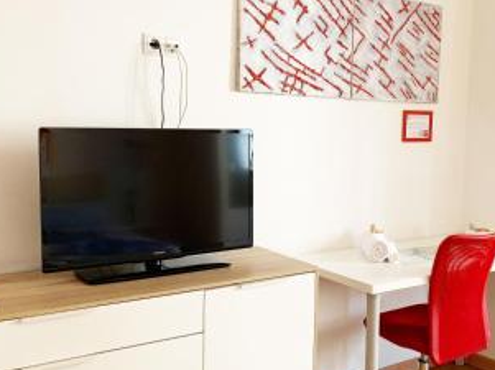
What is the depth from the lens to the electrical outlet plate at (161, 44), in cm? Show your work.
Edge pixels: (141, 43), (180, 45)
Actual size parallel to the image plane ≈ 15.6 cm
Size in pixels = sqrt((180 - 141)^2 + (45 - 43)^2) = 39 px
Focal length ≈ 640 px
Distance = focal length * actual size / size in pixels = 640 * 15.6 / 39 = 256.0 cm
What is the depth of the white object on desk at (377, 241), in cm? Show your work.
Edge pixels: (374, 224), (375, 262)
Actual size parallel to the image plane ≈ 17.5 cm
Size in pixels = sqrt((375 - 374)^2 + (262 - 224)^2) = 38 px
Distance = focal length * actual size / size in pixels = 640 * 17.5 / 38 = 294.7 cm
